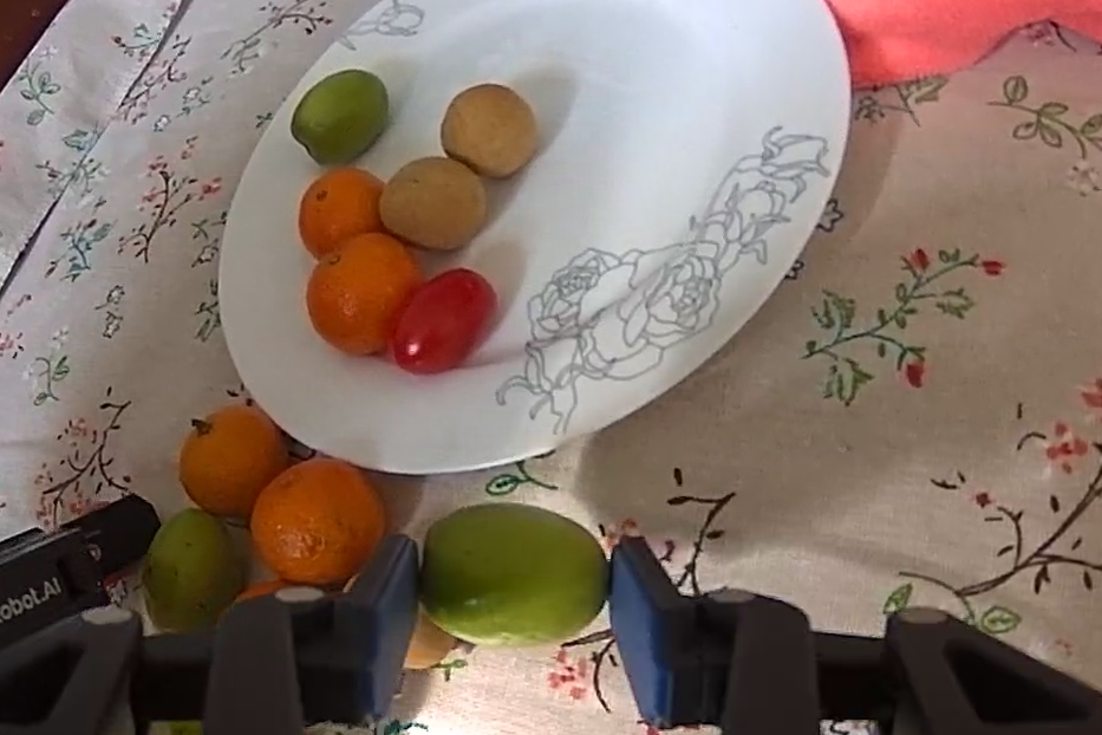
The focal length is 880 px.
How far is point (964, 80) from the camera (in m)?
0.221
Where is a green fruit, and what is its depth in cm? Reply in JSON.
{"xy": [504, 571], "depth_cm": 13.2}
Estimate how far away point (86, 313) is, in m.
0.325
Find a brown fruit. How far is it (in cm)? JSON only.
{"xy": [432, 203], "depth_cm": 23.8}
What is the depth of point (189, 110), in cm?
37.5
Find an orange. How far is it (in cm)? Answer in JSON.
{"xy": [320, 518], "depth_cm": 20.8}
